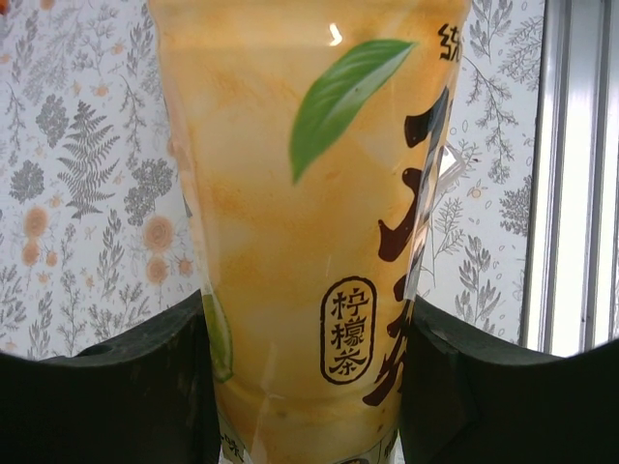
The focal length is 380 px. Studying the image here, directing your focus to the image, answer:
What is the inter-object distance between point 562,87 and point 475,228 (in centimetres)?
14.6

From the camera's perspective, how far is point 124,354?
0.07 meters

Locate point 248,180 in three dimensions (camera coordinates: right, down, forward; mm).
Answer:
(-11, -10, 71)

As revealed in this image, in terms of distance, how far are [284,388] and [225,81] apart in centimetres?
6.9

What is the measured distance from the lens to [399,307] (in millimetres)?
91

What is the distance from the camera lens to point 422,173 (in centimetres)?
7.8

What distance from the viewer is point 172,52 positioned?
0.223 feet

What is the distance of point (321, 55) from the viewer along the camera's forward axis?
6.3 centimetres

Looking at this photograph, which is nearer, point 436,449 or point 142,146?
point 436,449

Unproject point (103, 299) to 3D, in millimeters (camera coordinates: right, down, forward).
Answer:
(-243, 80, 451)

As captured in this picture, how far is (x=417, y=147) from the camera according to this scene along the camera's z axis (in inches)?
2.91

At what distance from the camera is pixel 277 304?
0.265ft

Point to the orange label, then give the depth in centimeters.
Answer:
(309, 243), 7.4 centimeters

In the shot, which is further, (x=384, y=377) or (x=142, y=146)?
(x=142, y=146)

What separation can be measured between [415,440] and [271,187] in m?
0.08

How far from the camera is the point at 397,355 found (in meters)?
0.10

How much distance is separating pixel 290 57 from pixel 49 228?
1.765 feet
